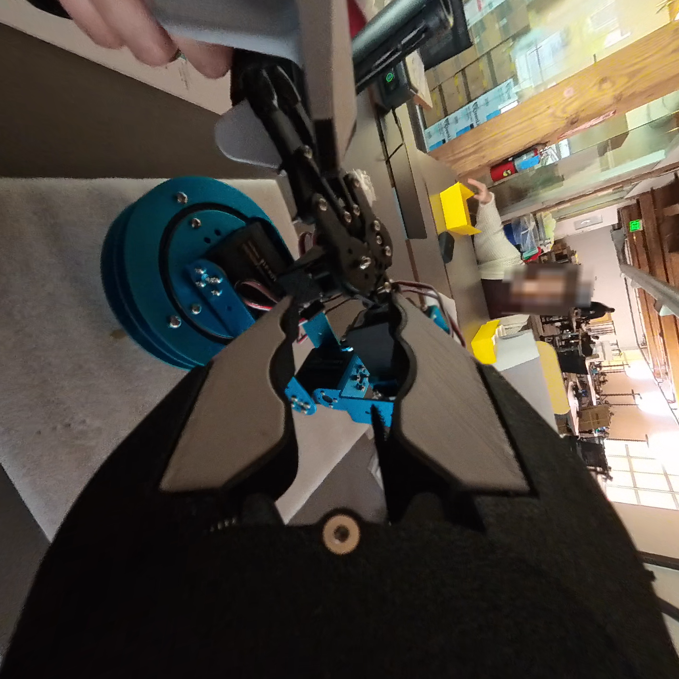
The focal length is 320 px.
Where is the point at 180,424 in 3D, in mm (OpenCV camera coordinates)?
(-37, 20, 76)

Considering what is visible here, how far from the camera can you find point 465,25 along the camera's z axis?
193.7 centimetres

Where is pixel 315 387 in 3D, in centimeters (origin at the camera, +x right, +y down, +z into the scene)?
(-1.6, 3.3, 22.3)

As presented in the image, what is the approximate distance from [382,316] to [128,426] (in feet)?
0.602

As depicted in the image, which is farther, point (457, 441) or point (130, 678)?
point (457, 441)

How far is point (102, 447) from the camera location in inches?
8.06

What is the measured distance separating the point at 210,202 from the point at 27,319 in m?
0.123

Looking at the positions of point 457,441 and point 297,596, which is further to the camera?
point 457,441

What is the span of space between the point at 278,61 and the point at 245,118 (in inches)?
1.22

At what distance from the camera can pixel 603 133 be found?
2.967 m

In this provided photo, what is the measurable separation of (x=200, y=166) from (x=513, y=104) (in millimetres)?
2727

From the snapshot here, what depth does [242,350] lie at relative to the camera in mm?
99

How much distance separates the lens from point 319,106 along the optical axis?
94 millimetres

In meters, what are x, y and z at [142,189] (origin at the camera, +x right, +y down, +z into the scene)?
(-0.150, -0.115, 0.243)

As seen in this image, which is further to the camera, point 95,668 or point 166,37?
point 166,37

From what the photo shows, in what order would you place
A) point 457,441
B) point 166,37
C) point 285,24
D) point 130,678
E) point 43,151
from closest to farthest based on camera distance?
1. point 130,678
2. point 457,441
3. point 285,24
4. point 166,37
5. point 43,151

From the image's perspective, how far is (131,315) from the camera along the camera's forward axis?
16.7cm

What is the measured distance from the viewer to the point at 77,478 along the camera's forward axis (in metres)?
0.194

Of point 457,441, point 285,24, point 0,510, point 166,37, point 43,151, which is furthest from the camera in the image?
point 43,151

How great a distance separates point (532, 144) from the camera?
2.142 metres

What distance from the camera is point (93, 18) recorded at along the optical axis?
0.136 metres

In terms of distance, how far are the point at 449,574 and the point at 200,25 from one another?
152 millimetres

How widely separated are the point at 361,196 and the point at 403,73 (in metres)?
0.581
